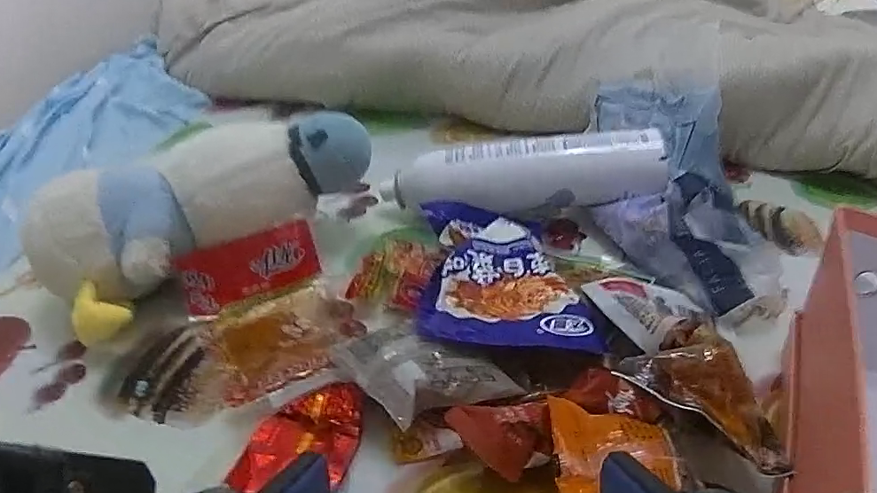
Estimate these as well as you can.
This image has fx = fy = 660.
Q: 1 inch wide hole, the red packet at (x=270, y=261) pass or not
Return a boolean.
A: False
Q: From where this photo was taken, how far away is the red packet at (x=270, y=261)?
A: 18 inches
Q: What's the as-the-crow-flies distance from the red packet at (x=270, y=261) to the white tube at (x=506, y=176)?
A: 8 inches
